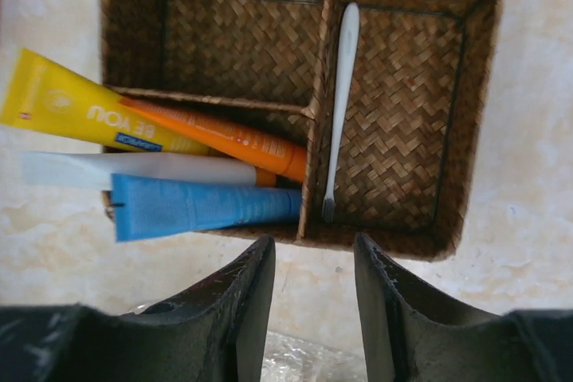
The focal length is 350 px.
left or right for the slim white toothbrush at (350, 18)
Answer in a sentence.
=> The side of the gripper that the slim white toothbrush at (350, 18) is on is the right.
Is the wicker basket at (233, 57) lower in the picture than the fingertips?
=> No.
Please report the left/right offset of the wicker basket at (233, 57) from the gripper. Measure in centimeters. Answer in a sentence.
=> Lining my fingers up with the wicker basket at (233, 57) takes a sideways move of 7.6 cm left.
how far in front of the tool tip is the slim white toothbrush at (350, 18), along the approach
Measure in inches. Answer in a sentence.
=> Along where the gripper points, the separation between its tips and the slim white toothbrush at (350, 18) is 8.3 in.
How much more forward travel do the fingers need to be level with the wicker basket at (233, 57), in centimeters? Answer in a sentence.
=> The approach-axis offset between the TCP and the wicker basket at (233, 57) is 20.8 cm.
